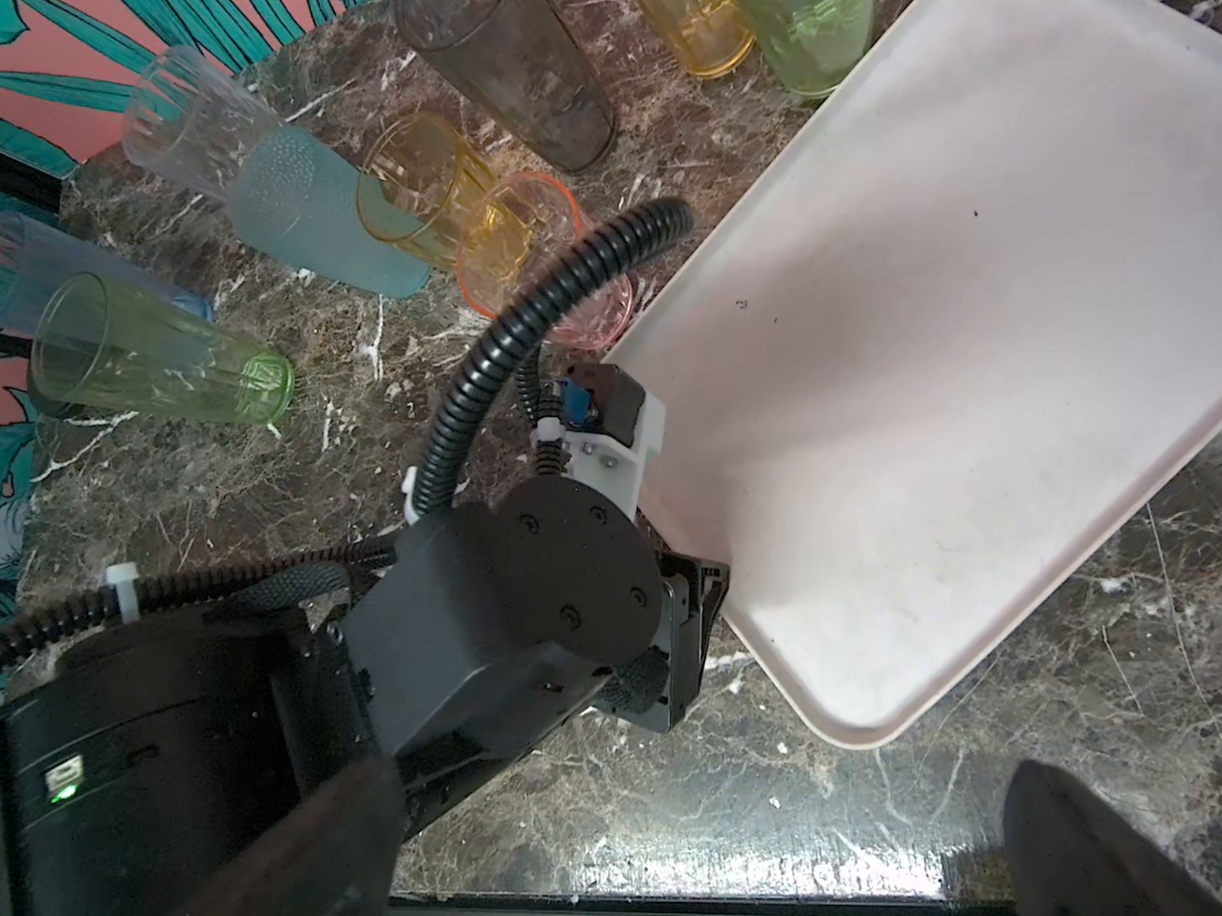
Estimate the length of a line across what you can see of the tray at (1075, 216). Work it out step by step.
Actual size ≈ 27.6 cm
Edges: (811, 120), (1161, 484)
Apparent size = √((1161 − 811)² + (484 − 120)²) = 505 px
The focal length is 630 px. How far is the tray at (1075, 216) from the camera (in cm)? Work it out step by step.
Distance = focal length × actual size ÷ apparent size = 630 × 27.6 ÷ 505 = 34.4 cm
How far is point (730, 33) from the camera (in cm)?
40.8
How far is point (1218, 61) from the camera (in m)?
0.330
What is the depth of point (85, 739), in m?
0.148
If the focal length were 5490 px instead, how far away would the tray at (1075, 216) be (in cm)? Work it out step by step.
Distance = focal length × actual size ÷ apparent size = 5490 × 27.6 ÷ 505 = 300.0 cm
